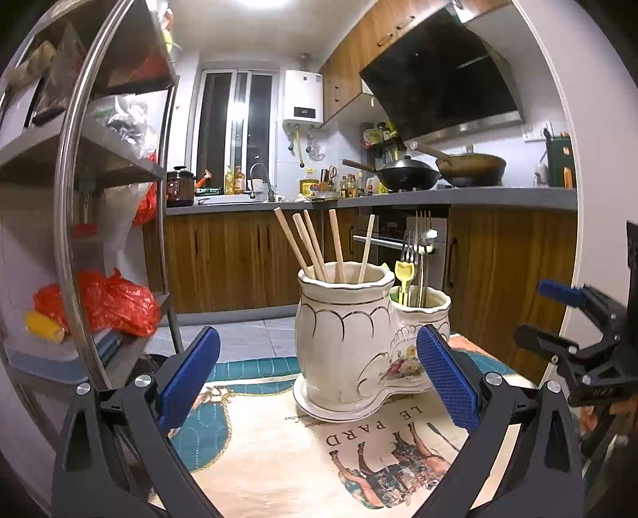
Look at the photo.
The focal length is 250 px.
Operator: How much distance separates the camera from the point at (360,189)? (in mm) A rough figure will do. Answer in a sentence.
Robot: In this image, the depth of the point at (360,189) is roughly 1797 millimeters.
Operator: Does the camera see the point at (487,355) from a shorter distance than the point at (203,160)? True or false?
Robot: True
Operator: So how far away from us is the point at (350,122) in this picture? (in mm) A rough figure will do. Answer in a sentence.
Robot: The photo places the point at (350,122) at a depth of 1855 millimeters.
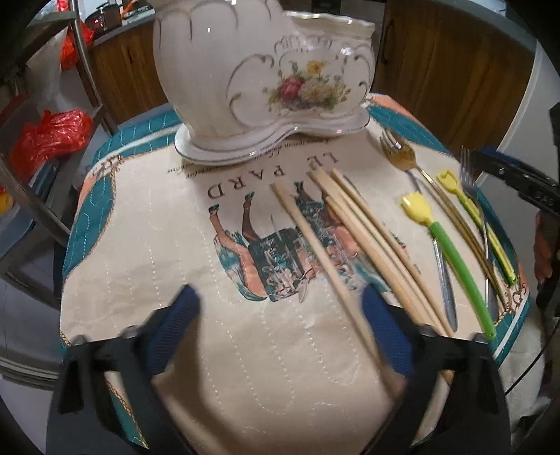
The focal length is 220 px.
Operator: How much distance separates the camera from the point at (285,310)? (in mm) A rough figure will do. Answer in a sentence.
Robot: In this image, the depth of the point at (285,310) is roughly 110 millimeters.
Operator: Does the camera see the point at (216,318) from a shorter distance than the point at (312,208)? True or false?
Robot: True
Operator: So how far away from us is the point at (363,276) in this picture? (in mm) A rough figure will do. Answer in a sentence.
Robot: The photo places the point at (363,276) at a depth of 119 millimeters.
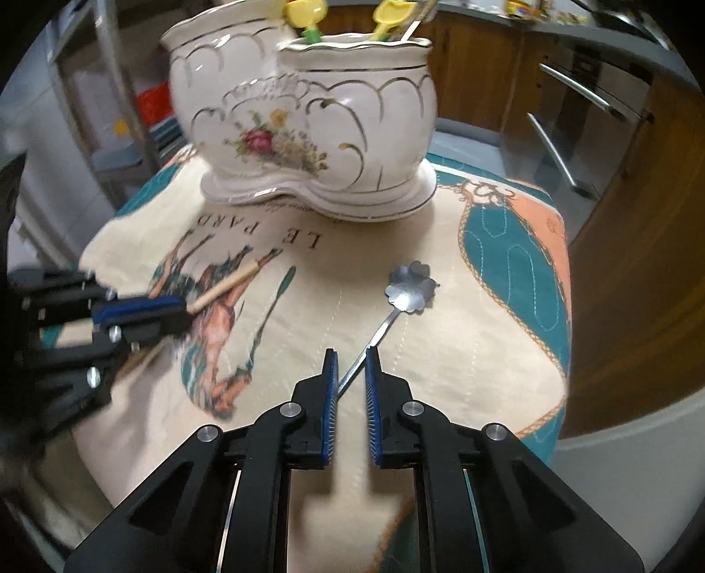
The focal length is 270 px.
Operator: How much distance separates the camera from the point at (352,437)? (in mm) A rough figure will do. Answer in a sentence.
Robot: In this image, the depth of the point at (352,437) is roughly 109 millimeters.
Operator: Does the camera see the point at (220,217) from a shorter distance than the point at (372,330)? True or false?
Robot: False
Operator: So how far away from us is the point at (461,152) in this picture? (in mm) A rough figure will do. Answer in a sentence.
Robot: The photo places the point at (461,152) at a depth of 1181 millimeters.
